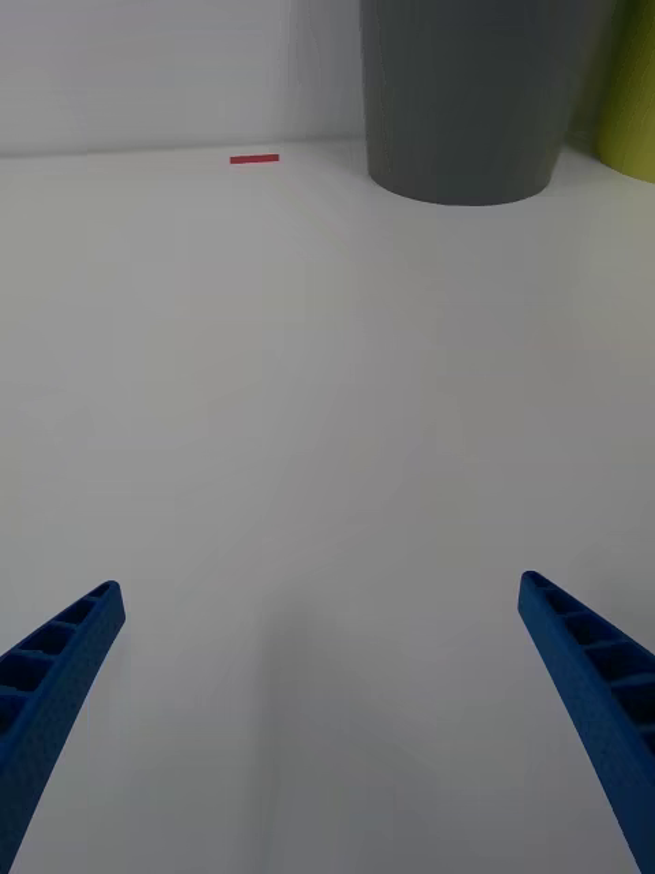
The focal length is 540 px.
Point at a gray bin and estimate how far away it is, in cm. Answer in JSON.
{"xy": [471, 96], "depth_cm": 35.9}
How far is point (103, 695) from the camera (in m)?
0.165
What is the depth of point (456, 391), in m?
0.261
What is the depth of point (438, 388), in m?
0.263
